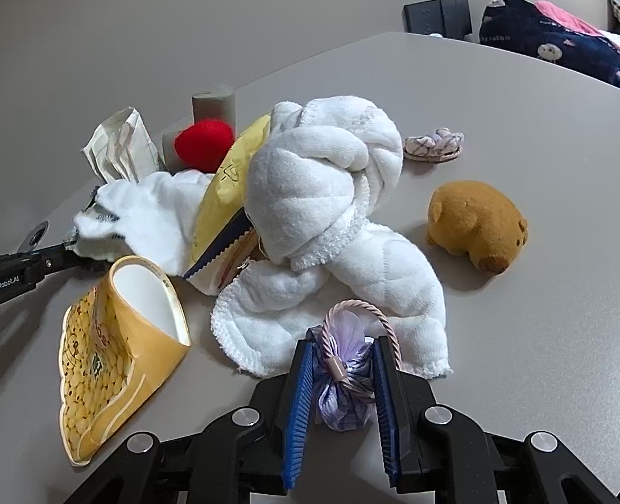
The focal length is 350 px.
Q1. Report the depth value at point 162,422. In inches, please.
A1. 5.3 in.

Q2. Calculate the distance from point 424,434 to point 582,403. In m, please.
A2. 0.078 m.

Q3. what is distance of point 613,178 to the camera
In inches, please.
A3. 6.2 in.

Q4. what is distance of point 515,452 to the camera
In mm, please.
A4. 62 mm.

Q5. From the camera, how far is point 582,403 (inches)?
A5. 3.6 in.

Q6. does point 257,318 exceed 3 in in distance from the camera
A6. Yes.

